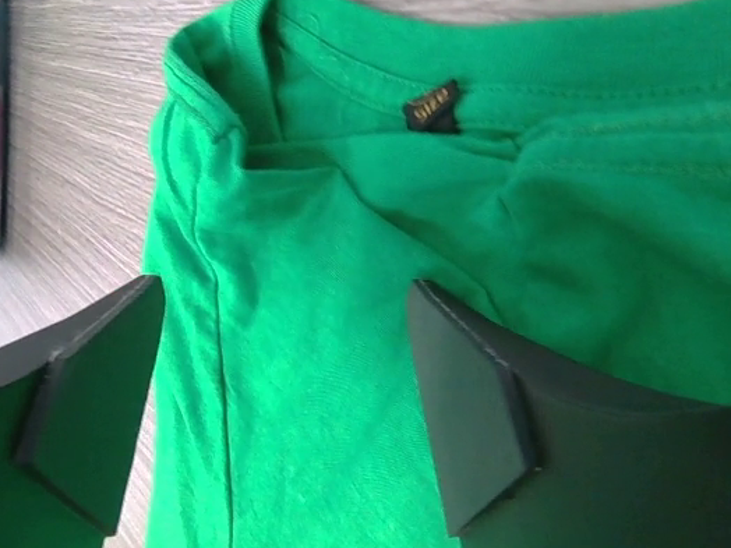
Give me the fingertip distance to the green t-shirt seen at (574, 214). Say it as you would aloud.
seventy-four millimetres
